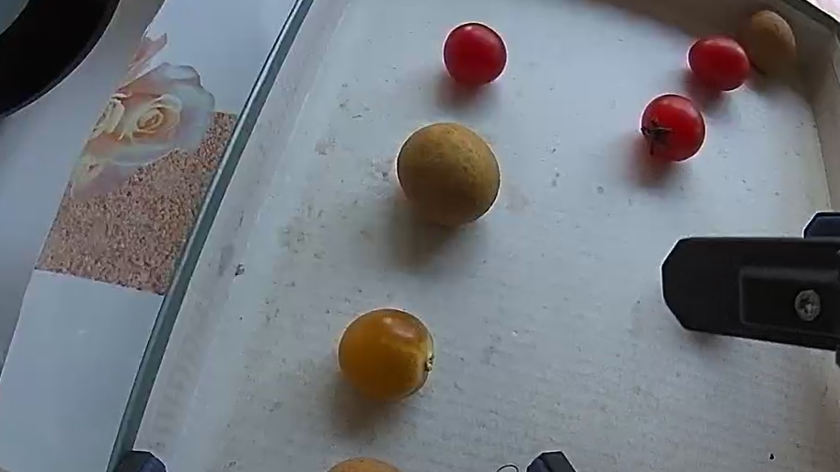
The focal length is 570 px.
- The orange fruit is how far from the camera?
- 125mm.
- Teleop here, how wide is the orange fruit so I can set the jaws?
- 22mm.
